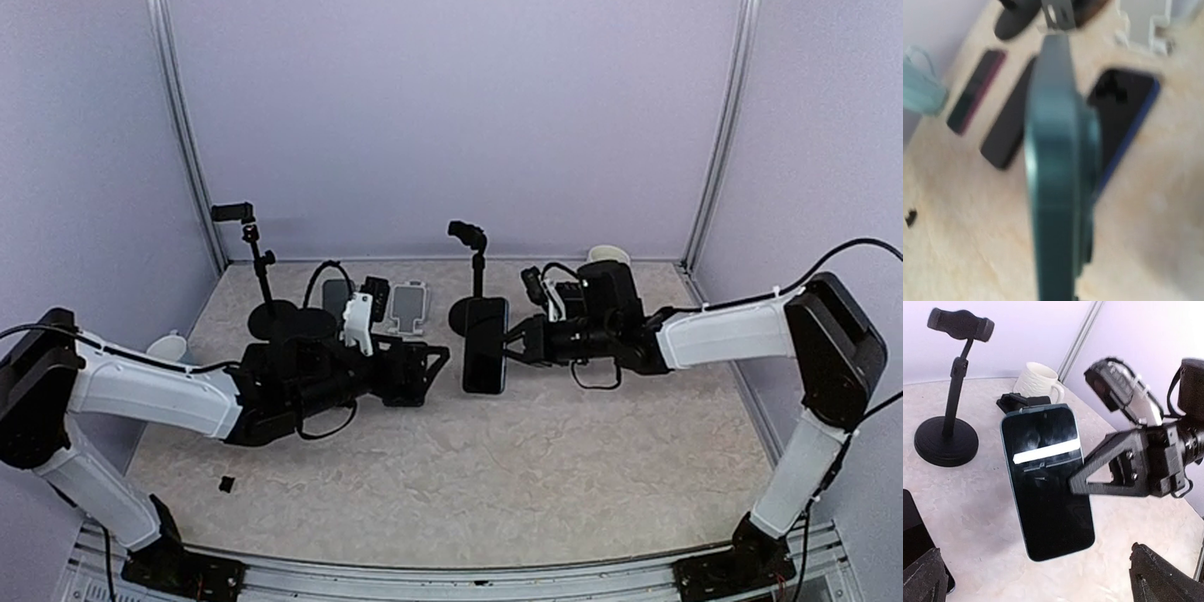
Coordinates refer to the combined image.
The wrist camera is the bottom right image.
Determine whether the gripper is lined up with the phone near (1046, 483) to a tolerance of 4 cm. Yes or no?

yes

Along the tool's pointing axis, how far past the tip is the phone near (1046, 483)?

105 mm

